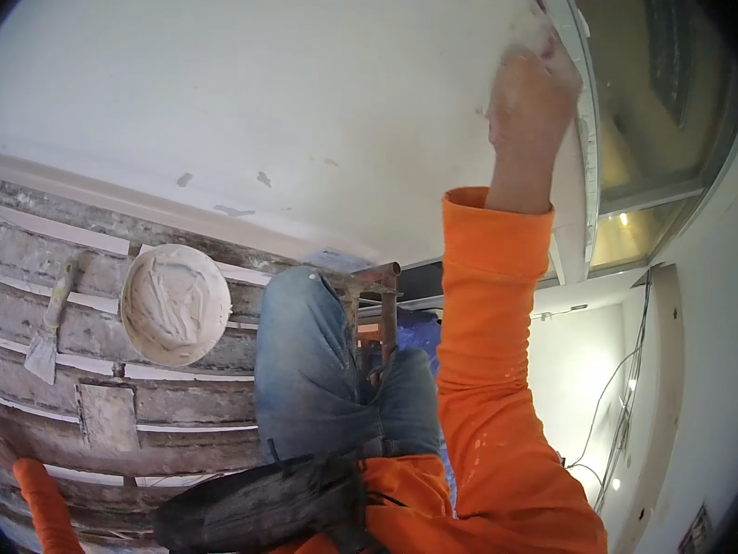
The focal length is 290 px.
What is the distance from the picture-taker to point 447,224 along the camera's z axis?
22.3cm

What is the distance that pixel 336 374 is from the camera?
0.415 m

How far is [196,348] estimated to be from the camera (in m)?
0.375

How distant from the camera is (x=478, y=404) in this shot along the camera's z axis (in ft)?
0.775

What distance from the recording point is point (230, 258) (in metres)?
0.468

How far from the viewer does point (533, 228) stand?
0.589 feet

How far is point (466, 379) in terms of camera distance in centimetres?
25.2

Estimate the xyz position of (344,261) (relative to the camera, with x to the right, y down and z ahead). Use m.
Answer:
(-0.078, -0.050, 0.916)

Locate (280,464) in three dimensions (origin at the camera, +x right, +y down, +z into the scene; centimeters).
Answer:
(-12.7, 27.6, 33.6)

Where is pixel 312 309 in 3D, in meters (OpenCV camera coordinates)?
(-0.083, 0.049, 0.417)

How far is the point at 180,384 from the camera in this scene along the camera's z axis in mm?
373

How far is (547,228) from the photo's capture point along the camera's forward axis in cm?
17.7

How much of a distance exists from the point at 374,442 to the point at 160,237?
49.0 centimetres
